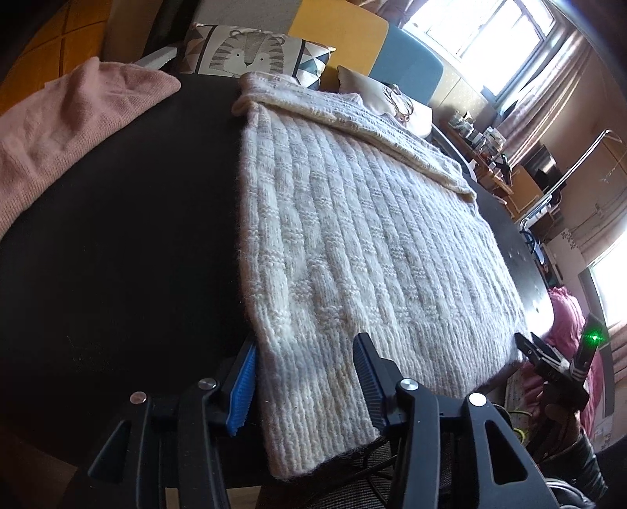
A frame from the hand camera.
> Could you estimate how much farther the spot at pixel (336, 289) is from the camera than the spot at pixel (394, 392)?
7.5 centimeters
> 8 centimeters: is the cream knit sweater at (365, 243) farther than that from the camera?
yep
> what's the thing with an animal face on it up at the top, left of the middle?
a patterned cushion
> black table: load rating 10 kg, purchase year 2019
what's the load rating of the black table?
the black table's load rating is 10 kg.
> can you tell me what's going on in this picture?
a cream knit piece is laid out on a dark table in a room with cushions and windows, with a pink knit to the left and black gripper fingers at the bottom.
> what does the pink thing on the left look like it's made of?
knitted yarn
